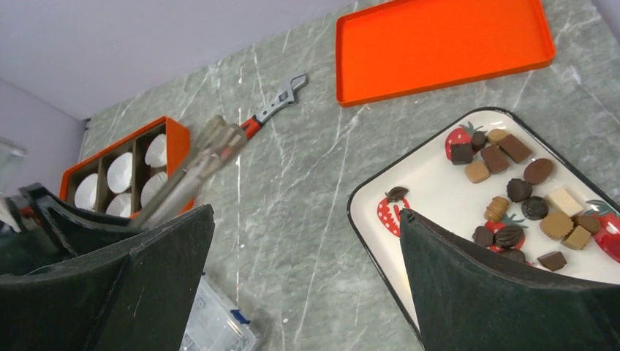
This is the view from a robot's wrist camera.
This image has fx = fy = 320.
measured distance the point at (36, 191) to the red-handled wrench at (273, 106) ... 39.2 cm
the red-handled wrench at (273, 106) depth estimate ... 60.4 cm
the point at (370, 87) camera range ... 54.5 cm
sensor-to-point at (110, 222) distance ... 34.3 cm
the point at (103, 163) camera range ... 70.2 cm
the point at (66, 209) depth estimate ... 30.7 cm
